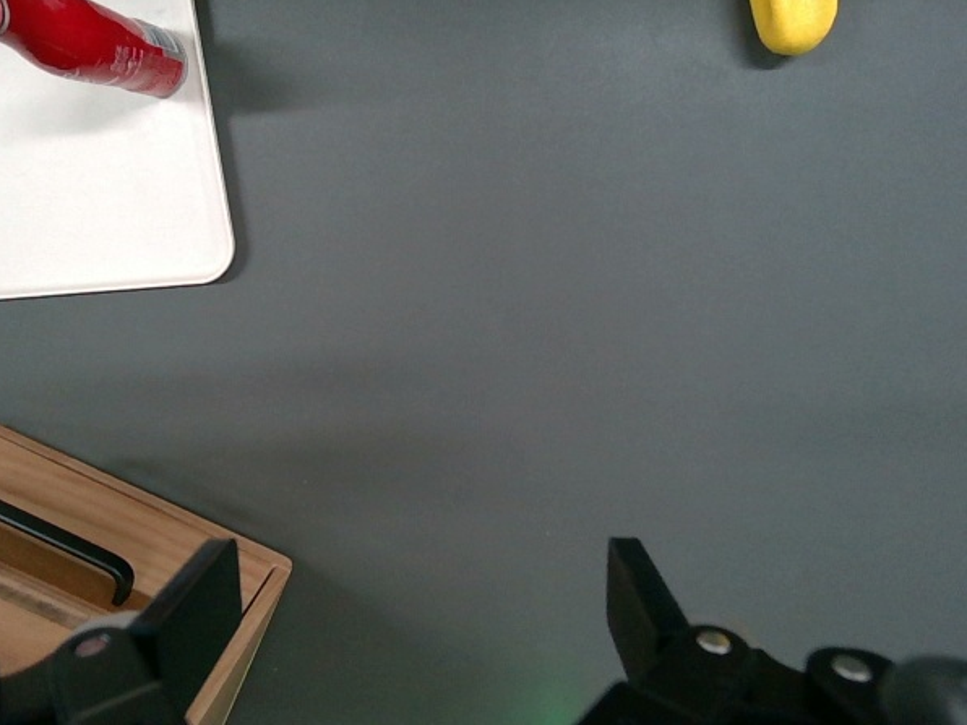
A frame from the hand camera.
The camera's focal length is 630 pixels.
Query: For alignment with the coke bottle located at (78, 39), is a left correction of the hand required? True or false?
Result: true
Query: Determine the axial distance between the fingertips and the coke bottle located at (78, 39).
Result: 25.3 cm
